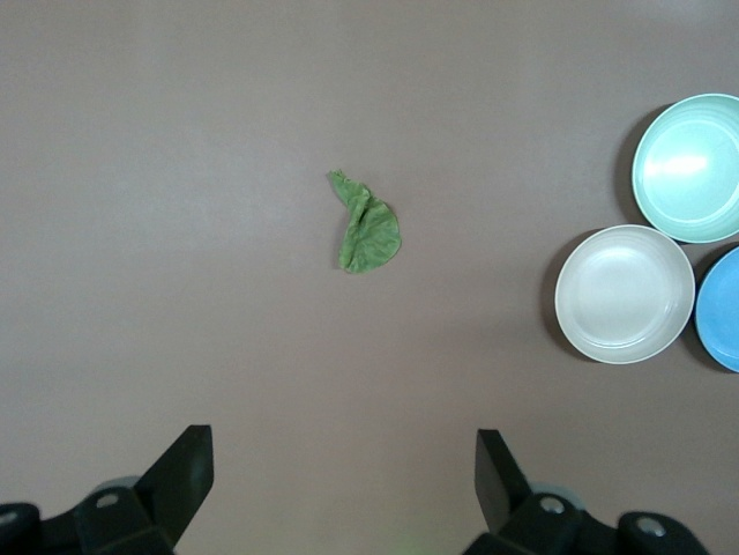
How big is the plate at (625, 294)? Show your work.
Actual size ~ 19.6 cm
Edge pixels: (555, 294), (694, 294)
Size in pixels = 694 - 555 = 139 px
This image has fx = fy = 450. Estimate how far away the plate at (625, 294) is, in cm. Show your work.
Depth = focal length * actual size / size in pixels = 450 * 19.6 / 139 = 63.5 cm
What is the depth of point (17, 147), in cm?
61.9
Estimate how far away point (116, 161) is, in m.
0.622
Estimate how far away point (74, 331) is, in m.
0.651
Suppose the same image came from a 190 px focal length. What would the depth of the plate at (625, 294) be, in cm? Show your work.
Depth = focal length * actual size / size in pixels = 190 * 19.6 / 139 = 26.8 cm
